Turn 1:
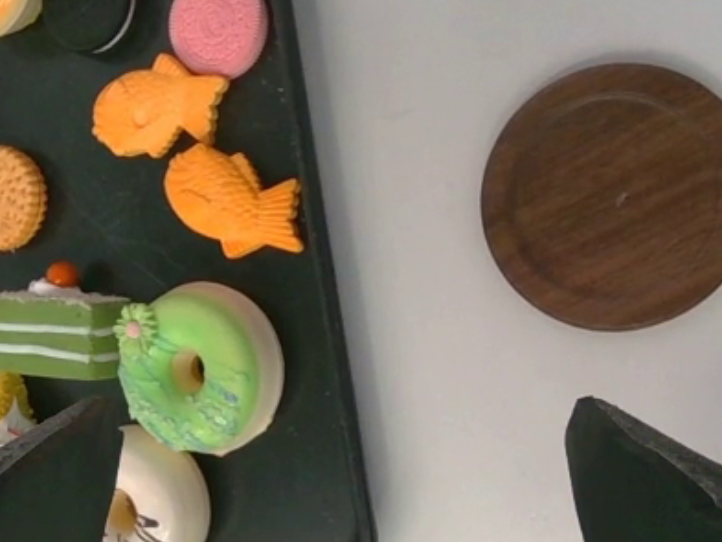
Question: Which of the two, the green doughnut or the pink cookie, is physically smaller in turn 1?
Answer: the pink cookie

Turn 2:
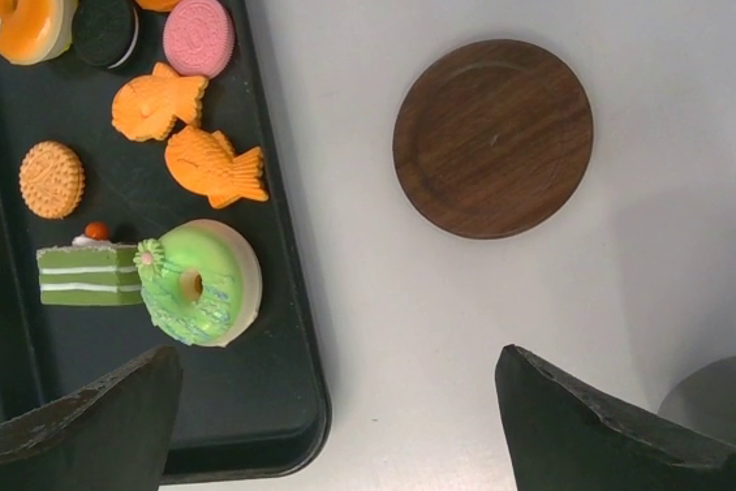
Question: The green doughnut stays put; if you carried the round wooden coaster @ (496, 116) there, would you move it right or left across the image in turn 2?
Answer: left

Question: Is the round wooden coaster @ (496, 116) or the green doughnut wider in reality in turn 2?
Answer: the round wooden coaster

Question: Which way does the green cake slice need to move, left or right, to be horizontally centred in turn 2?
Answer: right

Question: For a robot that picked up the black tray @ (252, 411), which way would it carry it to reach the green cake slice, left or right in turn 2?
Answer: left

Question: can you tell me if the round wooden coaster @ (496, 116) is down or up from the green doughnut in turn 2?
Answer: up

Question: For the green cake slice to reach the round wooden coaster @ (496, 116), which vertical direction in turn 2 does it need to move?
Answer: up

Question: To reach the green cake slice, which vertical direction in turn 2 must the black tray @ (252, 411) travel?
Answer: up

